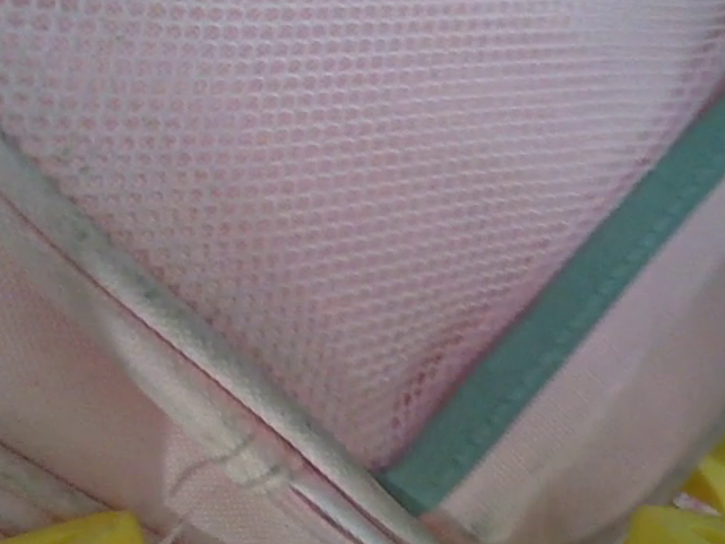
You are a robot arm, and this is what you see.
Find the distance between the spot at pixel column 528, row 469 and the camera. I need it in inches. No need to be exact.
Approx. 4 inches.

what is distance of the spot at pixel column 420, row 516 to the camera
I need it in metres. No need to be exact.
Approx. 0.09 metres.

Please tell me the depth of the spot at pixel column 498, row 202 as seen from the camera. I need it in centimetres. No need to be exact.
Approx. 10 centimetres.

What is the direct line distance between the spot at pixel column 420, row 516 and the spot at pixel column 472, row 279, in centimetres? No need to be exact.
Approx. 4 centimetres.

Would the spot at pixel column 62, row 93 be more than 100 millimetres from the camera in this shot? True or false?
False.

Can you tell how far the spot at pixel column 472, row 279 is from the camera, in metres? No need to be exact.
Approx. 0.09 metres.

